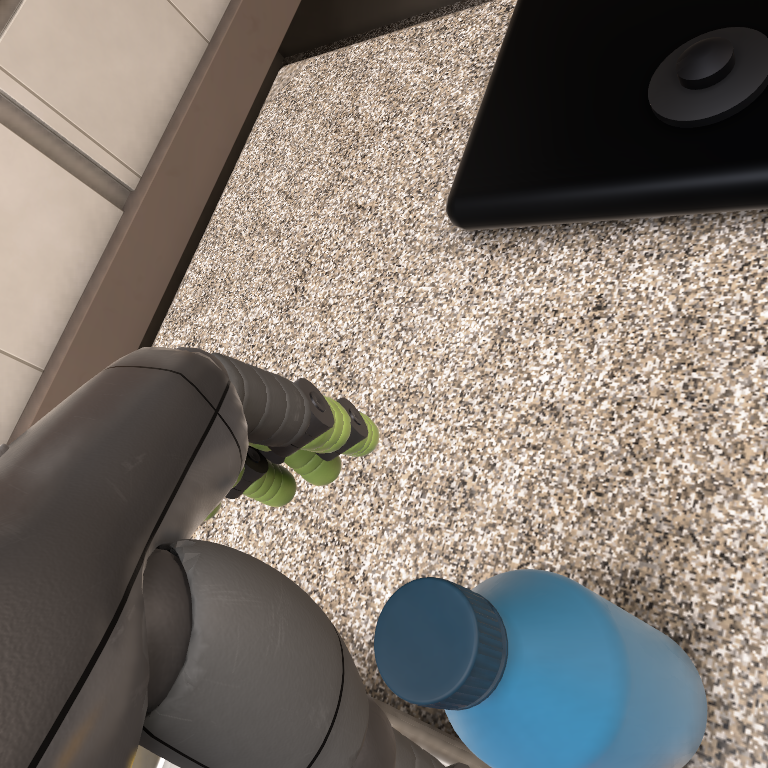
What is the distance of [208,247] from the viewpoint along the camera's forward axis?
74.4cm

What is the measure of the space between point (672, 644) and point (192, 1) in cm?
93.8

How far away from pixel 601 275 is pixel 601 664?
0.288m

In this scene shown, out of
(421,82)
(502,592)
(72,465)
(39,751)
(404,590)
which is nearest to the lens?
(39,751)

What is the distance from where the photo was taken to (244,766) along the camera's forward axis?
0.320 ft

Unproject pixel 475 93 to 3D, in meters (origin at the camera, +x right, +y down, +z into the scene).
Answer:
(0.080, -0.253, 0.600)

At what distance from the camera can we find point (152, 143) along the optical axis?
876 millimetres

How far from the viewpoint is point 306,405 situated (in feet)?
0.576

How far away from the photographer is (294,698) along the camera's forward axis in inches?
3.87

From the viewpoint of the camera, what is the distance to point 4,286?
0.753m

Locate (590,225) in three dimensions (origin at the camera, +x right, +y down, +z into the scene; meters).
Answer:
(0.141, -0.108, 0.471)

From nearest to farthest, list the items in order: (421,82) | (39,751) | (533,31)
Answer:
(39,751), (533,31), (421,82)

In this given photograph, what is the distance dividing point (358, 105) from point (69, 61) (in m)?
0.357

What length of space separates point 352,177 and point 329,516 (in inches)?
12.98

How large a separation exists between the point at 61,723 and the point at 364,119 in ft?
2.223

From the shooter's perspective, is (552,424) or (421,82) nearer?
(552,424)

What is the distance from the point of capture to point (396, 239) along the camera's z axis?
577 millimetres

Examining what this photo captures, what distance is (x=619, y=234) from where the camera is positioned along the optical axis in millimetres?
454

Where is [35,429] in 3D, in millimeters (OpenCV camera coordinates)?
(-55, 7, 108)

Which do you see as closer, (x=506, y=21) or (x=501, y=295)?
(x=501, y=295)

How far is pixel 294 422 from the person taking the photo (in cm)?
17.0

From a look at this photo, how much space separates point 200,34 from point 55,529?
985 mm

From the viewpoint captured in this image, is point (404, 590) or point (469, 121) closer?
point (404, 590)
